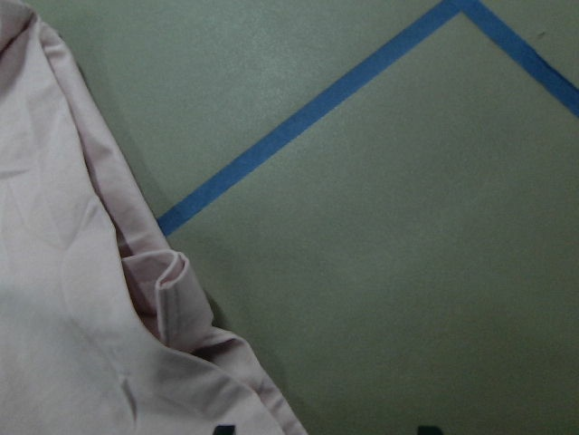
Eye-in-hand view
From the lens, pixel (554, 323) is about 159 millimetres away.
In camera coordinates, pixel (321, 65) has a depth of 199 millimetres.
The actual distance between pixel (441, 417) and pixel (433, 393) is close to 9 millimetres.
The distance from the camera to pixel (195, 372) is 175 millimetres.
Looking through the camera, pixel (417, 188) is about 179 millimetres away.
